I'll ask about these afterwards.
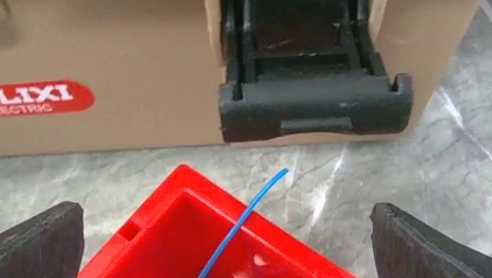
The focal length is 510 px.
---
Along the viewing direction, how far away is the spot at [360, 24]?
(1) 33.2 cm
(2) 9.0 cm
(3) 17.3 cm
3
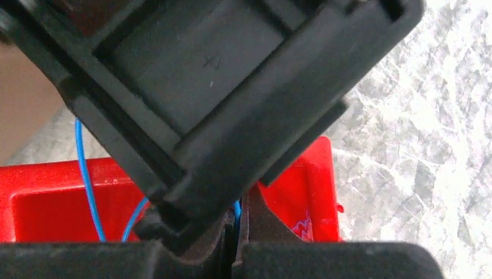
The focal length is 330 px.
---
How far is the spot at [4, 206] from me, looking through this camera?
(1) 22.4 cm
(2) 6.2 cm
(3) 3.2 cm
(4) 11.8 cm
4
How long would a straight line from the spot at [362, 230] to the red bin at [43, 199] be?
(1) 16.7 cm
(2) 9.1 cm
1
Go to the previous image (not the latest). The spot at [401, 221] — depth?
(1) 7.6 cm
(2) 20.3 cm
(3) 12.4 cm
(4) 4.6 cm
3
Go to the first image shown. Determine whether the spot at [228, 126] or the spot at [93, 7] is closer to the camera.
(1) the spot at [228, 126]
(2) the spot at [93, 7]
1
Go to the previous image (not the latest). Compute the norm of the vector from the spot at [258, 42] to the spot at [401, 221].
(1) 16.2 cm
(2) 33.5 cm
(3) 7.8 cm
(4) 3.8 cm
3
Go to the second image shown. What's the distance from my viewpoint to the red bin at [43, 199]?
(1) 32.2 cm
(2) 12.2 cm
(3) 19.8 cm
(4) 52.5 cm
2
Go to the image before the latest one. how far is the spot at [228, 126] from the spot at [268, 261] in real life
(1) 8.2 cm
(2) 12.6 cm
1
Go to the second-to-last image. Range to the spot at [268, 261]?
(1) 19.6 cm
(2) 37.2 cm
1
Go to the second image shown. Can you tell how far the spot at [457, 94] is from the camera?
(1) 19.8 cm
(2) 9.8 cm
1
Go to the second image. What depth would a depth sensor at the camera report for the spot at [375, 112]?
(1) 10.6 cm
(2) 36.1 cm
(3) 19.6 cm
3
